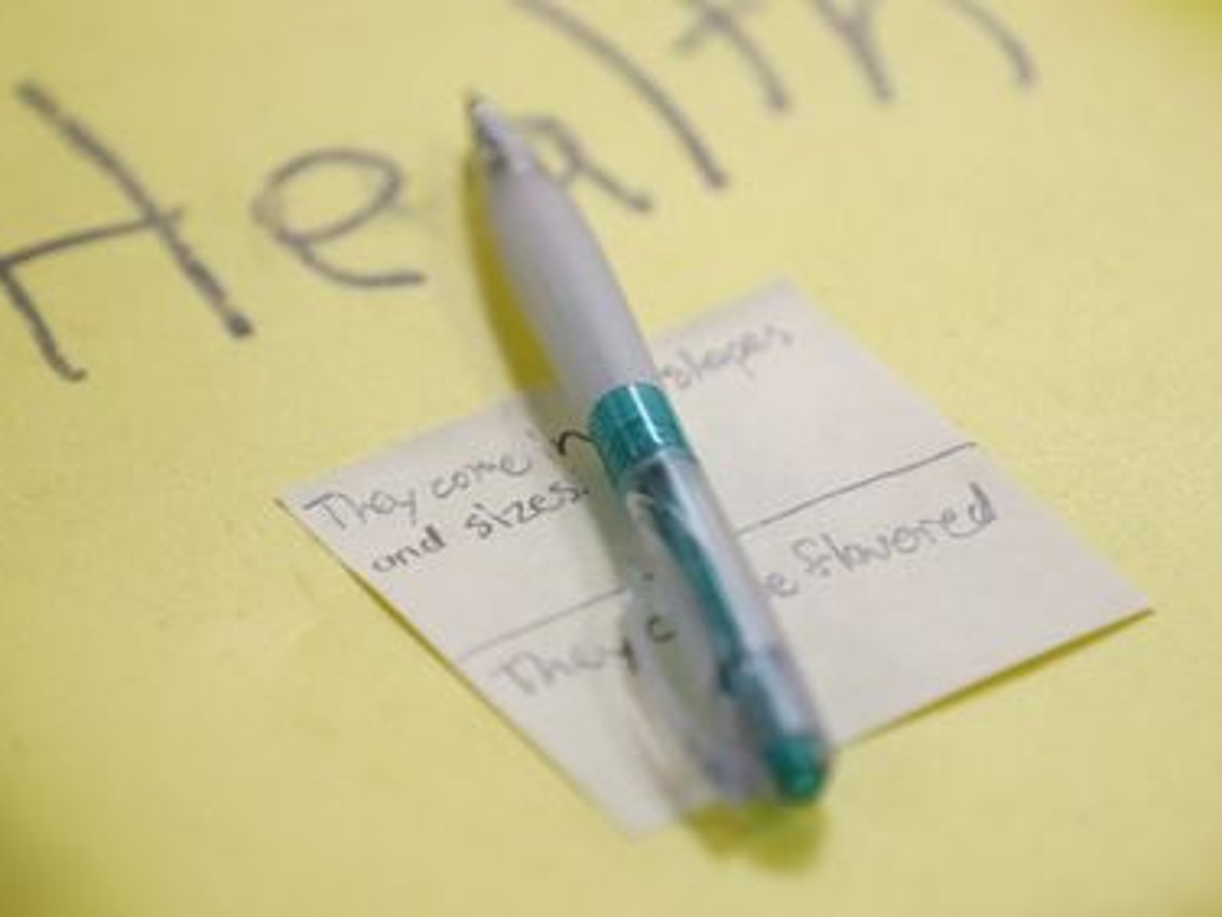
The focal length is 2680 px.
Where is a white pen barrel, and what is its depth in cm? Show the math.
Pixel: (567, 287)
Edges: (505, 170), (615, 385)
Size in the image = sqrt((615 - 505)**2 + (385 - 170)**2) = 242 px
Actual size ~ 3.8 cm
Depth = focal length * actual size / size in the image = 2680 * 3.8 / 242 = 42.1 cm
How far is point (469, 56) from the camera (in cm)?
47.8
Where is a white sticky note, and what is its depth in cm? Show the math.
Pixel: (804, 521)
Edges: (336, 554), (1122, 580)
Size in the image = sqrt((1122 - 336)**2 + (580 - 554)**2) = 786 px
Actual size ~ 11.7 cm
Depth = focal length * actual size / size in the image = 2680 * 11.7 / 786 = 39.9 cm
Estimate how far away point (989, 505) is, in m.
0.41
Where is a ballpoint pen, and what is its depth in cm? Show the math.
Pixel: (651, 463)
Edges: (476, 99), (807, 801)
Size in the image = sqrt((807 - 476)**2 + (801 - 99)**2) = 776 px
Actual size ~ 11.4 cm
Depth = focal length * actual size / size in the image = 2680 * 11.4 / 776 = 39.4 cm
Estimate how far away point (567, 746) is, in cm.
37.5
